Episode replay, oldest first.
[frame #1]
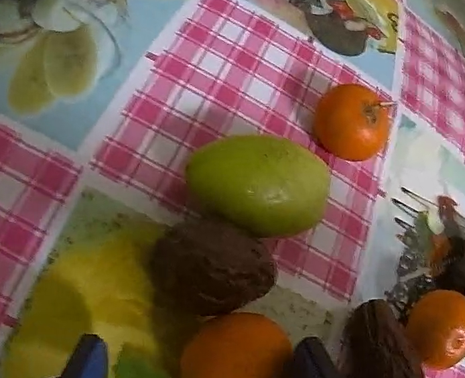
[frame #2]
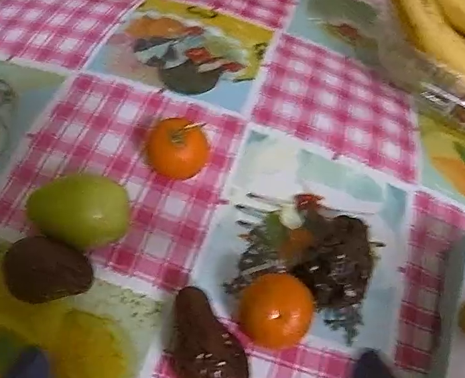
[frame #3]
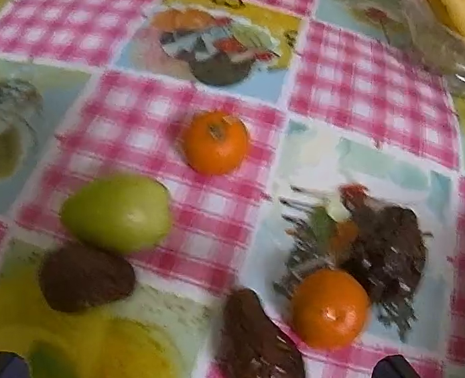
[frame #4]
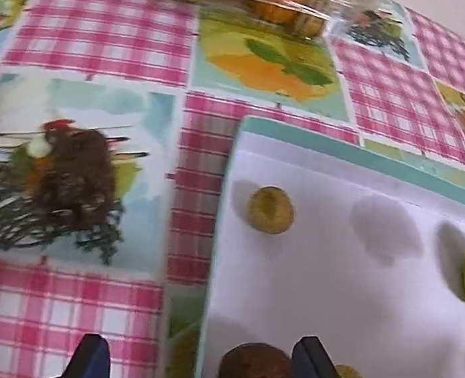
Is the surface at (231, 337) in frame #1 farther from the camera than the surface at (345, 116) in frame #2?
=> No
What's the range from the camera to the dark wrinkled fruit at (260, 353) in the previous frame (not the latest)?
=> 15.3 centimeters
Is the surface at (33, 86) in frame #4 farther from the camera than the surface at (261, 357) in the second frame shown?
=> Yes
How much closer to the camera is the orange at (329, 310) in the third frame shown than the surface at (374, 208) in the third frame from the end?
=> 8.6 centimeters
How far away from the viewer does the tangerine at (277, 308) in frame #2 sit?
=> 17.8 centimeters
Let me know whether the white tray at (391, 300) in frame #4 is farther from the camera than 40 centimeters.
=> No
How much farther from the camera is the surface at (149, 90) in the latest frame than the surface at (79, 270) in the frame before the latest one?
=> 8.6 centimeters
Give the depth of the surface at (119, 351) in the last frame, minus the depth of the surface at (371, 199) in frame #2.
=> -8.1 centimeters
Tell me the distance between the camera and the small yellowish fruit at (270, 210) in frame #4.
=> 20.7 centimeters
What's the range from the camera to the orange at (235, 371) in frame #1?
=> 10.8 centimeters
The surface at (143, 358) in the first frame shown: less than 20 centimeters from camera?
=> Yes
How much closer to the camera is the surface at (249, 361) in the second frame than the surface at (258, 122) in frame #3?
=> 7.6 centimeters
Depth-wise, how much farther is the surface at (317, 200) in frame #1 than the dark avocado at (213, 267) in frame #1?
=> 2.4 centimeters
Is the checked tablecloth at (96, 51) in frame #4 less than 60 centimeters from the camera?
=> Yes
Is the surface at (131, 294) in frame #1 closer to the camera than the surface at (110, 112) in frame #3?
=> Yes
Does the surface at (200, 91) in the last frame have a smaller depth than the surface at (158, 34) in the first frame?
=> No
